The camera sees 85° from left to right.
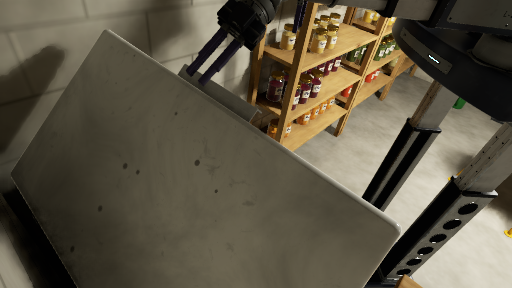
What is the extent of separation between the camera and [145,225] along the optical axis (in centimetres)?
59.1

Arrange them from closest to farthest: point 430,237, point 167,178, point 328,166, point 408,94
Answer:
point 167,178 → point 430,237 → point 328,166 → point 408,94

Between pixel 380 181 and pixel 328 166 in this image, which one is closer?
pixel 380 181

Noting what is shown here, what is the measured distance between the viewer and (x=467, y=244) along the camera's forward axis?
6.216 feet

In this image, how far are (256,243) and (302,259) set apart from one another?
8.3 cm

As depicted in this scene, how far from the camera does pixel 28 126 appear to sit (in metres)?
0.899

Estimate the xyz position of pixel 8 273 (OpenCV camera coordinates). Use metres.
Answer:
(-0.305, 0.160, 0.348)

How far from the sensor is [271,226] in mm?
487

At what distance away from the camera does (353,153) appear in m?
2.469

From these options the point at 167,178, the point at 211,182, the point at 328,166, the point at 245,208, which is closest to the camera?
the point at 245,208

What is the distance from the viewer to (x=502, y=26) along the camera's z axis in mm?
572

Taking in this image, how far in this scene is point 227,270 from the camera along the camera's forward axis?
0.499 m

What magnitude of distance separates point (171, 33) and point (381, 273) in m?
1.435

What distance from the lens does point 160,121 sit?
2.109ft

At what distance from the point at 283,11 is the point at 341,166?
4.308ft

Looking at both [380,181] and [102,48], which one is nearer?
[102,48]

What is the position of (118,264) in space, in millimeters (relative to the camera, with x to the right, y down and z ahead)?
(-290, 254, 595)

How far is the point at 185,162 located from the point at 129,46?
1.271 ft

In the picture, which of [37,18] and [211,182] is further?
[37,18]

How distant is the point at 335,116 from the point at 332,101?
12.8cm

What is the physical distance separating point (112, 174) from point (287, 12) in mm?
1329

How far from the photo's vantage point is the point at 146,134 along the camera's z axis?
0.650 meters

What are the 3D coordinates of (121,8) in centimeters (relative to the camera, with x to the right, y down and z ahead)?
(-43.9, -44.2, 92.1)
